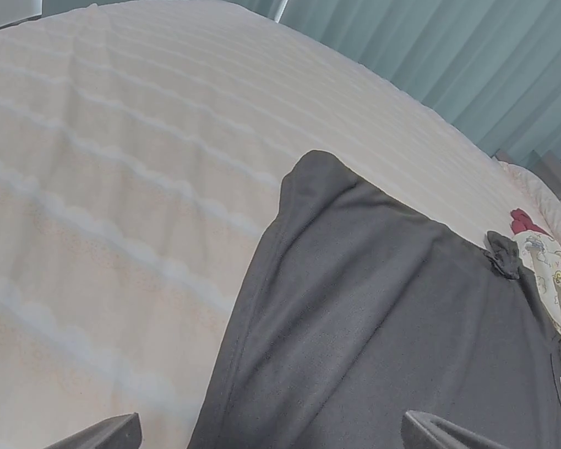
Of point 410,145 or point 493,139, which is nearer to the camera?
point 410,145

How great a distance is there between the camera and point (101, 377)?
12.6cm

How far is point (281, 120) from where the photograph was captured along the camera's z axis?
0.423 metres

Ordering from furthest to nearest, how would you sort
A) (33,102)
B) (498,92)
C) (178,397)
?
1. (498,92)
2. (33,102)
3. (178,397)

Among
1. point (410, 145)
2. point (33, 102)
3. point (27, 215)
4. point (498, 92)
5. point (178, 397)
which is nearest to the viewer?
point (178, 397)

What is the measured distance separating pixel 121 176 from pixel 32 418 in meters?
0.196

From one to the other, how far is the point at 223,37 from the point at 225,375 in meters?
0.749

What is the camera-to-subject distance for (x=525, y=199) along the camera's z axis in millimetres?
1024

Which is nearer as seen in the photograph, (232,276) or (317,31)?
(232,276)

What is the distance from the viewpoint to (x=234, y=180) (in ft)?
0.940

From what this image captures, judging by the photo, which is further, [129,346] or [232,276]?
[232,276]

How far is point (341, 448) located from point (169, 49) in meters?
0.621

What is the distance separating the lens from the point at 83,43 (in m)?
0.395

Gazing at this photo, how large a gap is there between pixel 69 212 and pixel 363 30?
5.107 ft

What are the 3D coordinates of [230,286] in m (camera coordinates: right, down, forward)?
(-0.036, 0.045, 0.204)

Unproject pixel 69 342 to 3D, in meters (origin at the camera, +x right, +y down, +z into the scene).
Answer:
(-0.122, 0.064, 0.131)

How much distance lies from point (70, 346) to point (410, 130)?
82.6cm

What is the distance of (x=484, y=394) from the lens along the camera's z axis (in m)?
0.229

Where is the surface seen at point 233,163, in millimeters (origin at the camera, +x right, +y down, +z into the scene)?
(-50, -66, 306)

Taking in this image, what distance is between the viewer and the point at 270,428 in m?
0.138

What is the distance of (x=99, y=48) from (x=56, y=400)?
51.9cm

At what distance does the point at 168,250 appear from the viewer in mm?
201

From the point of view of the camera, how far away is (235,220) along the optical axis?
0.250 metres
